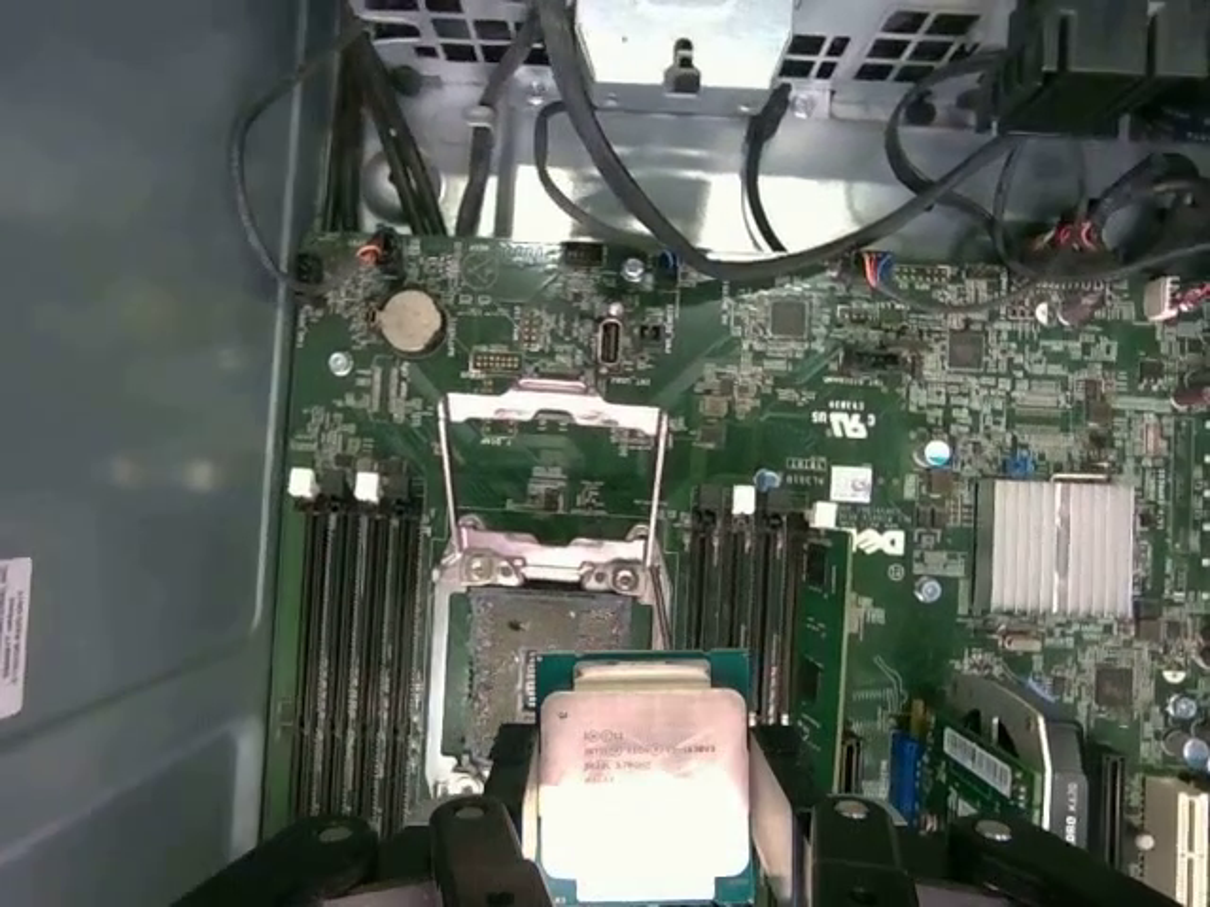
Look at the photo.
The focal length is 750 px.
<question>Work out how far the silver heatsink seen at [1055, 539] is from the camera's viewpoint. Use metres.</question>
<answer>~0.230 metres.</answer>
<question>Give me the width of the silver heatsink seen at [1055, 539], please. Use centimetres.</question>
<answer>~4.6 centimetres.</answer>
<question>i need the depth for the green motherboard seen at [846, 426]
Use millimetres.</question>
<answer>~243 millimetres.</answer>
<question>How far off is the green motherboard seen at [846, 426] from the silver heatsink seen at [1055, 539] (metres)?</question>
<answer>~0.072 metres.</answer>
